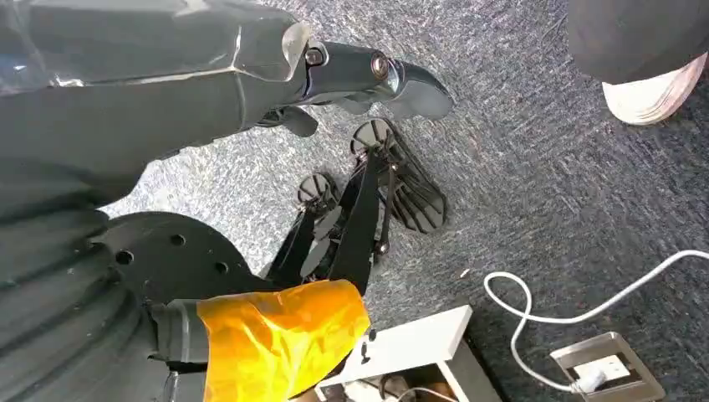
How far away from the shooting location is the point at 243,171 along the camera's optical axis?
0.917m

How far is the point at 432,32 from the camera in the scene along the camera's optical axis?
1.999 feet

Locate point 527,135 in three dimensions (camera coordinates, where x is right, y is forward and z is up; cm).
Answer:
(27.1, 57.8, 10.9)

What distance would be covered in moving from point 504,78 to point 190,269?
1.777 ft

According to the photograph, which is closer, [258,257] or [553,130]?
[553,130]

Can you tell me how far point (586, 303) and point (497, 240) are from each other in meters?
0.174

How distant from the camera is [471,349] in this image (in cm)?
71.8

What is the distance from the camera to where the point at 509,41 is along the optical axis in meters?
0.557

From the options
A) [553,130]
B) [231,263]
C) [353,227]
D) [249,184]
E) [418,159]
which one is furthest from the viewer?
[249,184]

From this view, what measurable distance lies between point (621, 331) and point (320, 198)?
59.6 centimetres

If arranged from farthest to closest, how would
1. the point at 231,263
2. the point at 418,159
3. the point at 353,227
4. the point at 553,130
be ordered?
the point at 418,159 > the point at 553,130 > the point at 353,227 > the point at 231,263

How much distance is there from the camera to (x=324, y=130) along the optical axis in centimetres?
76.4

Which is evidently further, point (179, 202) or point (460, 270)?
point (179, 202)

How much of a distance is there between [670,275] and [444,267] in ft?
1.145

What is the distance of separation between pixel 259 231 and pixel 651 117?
0.832 meters

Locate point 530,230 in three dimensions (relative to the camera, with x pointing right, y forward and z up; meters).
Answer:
(0.292, 0.612, -0.048)

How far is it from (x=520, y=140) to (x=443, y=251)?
0.251 meters

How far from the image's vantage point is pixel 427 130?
2.152 ft

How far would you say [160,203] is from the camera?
3.760 ft

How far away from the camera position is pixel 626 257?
553 mm

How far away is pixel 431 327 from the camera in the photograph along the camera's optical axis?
2.313ft

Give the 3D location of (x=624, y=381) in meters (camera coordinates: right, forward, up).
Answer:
(0.447, 0.598, -0.301)
